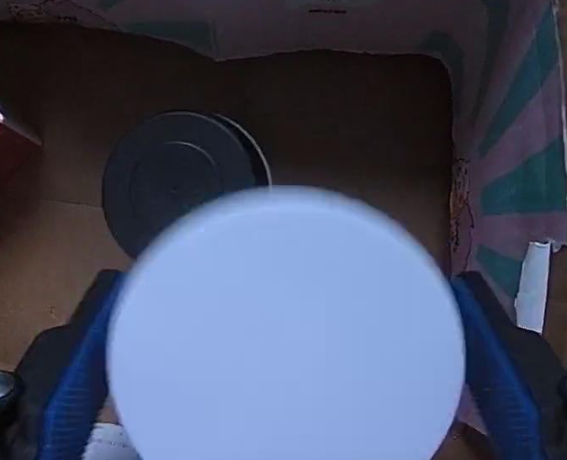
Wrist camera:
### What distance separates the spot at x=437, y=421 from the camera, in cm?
8.5 cm.

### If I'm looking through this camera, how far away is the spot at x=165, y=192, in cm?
15.4 cm.

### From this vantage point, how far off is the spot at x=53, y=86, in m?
0.194 m.

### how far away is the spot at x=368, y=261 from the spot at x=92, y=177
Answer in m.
0.143 m.

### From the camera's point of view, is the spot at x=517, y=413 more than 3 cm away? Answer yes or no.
Yes.

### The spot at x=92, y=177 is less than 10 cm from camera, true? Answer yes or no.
No.

